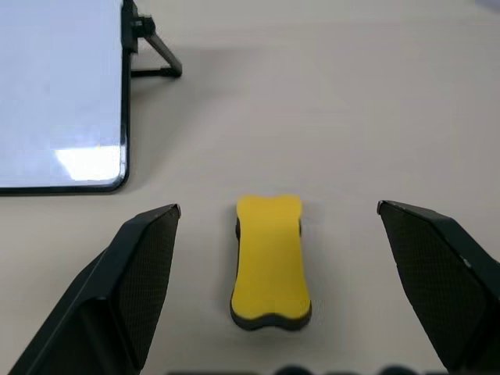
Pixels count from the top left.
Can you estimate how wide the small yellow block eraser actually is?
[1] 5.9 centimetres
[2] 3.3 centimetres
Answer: [2]
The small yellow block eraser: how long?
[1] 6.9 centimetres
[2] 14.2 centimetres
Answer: [1]
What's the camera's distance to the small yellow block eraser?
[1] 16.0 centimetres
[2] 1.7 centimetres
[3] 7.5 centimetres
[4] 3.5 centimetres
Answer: [1]
